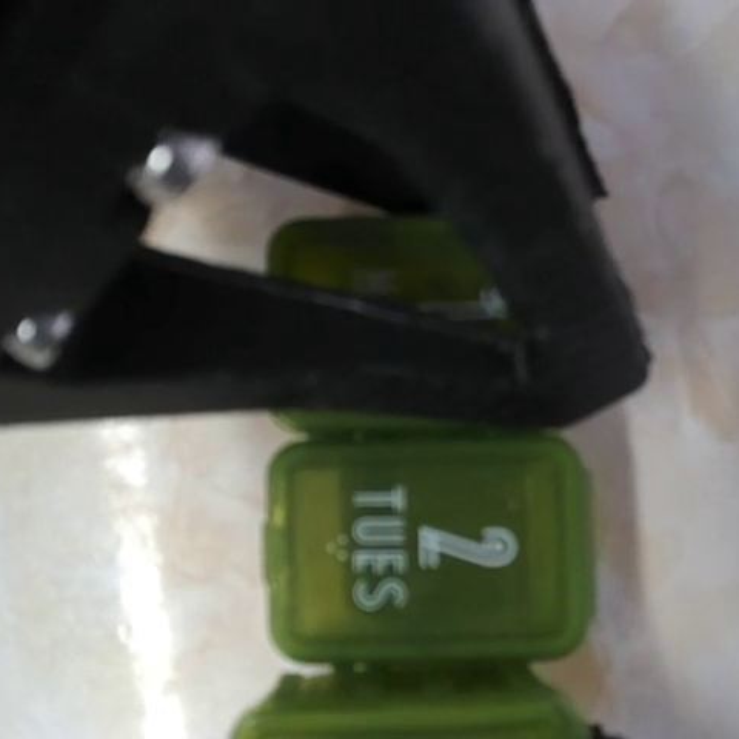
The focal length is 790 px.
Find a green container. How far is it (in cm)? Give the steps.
Location: (419, 550)
Edges: (267, 556), (592, 544)
Span in the image = √((592 - 267)² + (556 - 544)²) = 325 px
True span ≈ 4.1 cm
Depth = focal length × true span / span in the image = 790 × 4.1 / 325 = 10.0 cm
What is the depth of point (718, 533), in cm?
11.6
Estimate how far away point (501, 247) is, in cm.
6.3
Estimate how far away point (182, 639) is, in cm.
12.0
